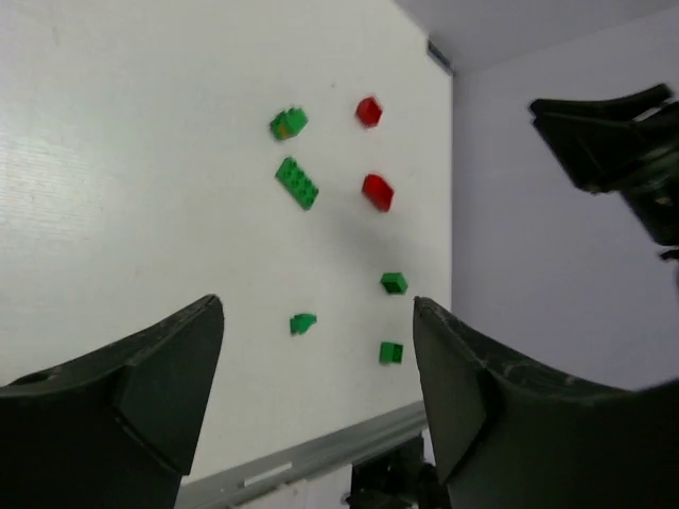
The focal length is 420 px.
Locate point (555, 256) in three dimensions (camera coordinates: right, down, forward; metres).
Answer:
(0.429, -0.005, 0.792)

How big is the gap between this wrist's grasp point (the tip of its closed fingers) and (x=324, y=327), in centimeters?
41.5

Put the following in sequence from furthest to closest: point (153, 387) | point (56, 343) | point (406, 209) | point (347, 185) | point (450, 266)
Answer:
point (450, 266) → point (406, 209) → point (347, 185) → point (56, 343) → point (153, 387)

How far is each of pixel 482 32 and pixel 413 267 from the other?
0.478 meters

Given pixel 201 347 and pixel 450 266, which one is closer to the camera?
pixel 201 347

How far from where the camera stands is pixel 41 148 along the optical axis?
31.4 centimetres

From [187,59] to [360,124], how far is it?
29.0 centimetres

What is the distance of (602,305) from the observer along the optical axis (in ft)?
2.422

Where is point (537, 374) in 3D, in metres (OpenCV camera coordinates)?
(0.039, 0.022, 0.078)

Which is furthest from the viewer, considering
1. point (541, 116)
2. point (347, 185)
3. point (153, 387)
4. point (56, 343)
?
point (347, 185)

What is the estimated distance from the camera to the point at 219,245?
43.4 cm

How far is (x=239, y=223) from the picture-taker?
1.490ft

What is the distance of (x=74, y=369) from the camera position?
81mm

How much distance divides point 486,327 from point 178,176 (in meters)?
0.694

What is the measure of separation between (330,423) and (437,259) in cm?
39.8

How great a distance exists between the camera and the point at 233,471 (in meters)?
0.440

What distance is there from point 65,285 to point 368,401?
0.449m

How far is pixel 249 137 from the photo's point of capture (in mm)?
467

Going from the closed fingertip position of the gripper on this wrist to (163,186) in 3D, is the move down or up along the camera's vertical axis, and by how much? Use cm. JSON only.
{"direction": "up", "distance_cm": 8.5}

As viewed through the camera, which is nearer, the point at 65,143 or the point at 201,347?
the point at 201,347

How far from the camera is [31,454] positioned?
58mm

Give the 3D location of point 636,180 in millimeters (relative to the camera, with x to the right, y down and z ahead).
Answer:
(279, -71, 377)

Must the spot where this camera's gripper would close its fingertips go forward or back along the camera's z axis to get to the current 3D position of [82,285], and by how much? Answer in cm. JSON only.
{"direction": "forward", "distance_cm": 18.4}

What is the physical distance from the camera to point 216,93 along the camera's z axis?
436mm

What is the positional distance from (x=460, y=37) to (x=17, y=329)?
2.825 feet

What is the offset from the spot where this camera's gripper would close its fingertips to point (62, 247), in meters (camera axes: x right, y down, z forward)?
(-0.205, -0.025, 0.174)

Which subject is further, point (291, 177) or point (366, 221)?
point (366, 221)
